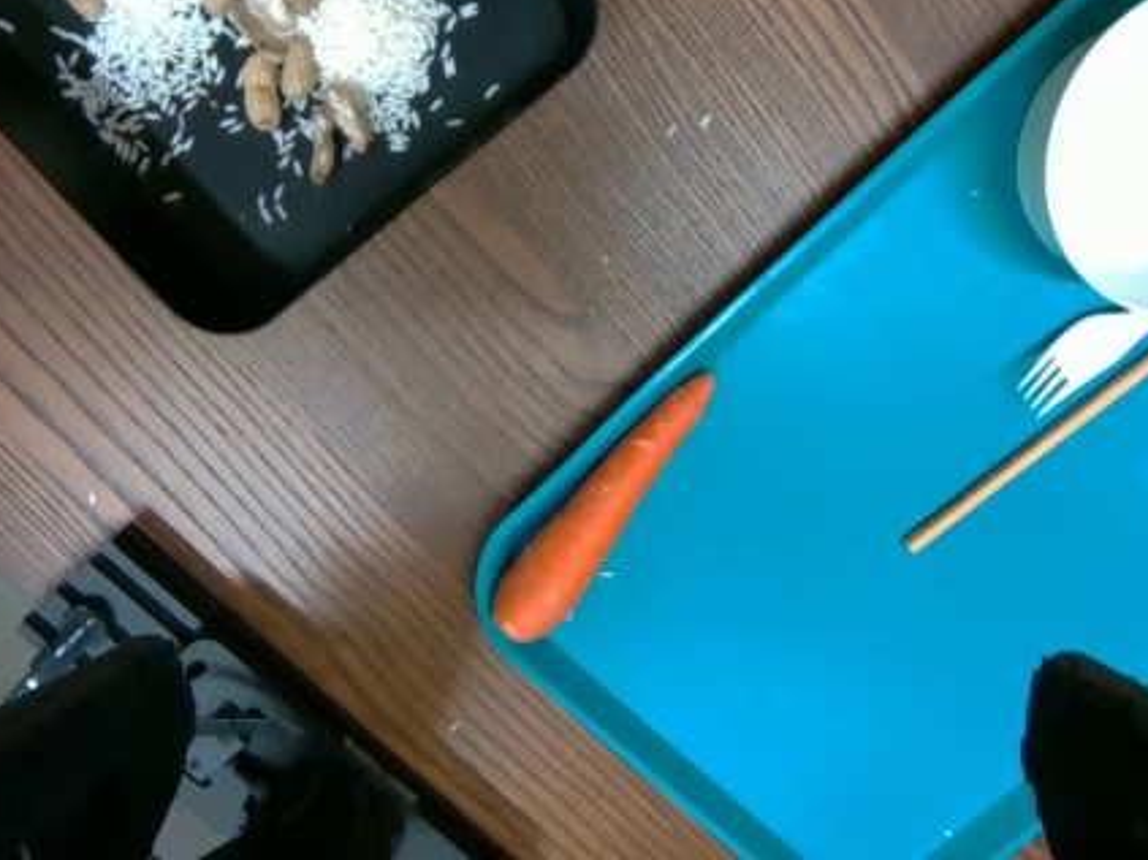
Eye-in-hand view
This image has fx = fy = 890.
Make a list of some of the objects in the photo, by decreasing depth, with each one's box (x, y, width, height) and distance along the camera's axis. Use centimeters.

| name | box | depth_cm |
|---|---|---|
| orange carrot | [494, 372, 220, 271] | 36.0 |
| peanut | [309, 103, 28, 81] | 33.0 |
| peanut | [326, 84, 46, 68] | 32.2 |
| peanut | [244, 54, 36, 79] | 31.8 |
| peanut | [280, 35, 40, 65] | 31.6 |

